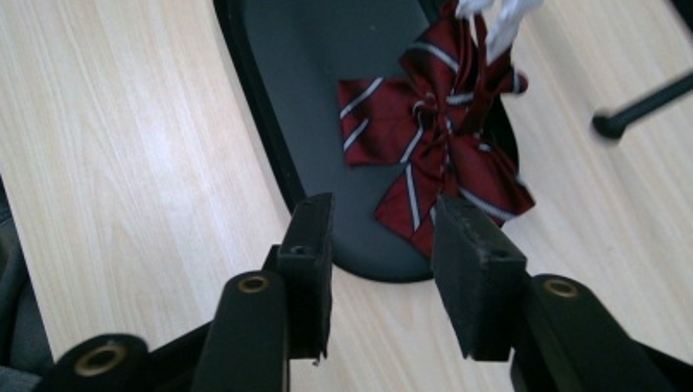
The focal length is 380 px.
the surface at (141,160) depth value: 27.7 cm
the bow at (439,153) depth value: 24.6 cm
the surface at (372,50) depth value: 28.0 cm
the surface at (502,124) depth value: 24.9 cm
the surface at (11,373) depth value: 33.4 cm
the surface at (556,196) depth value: 26.7 cm
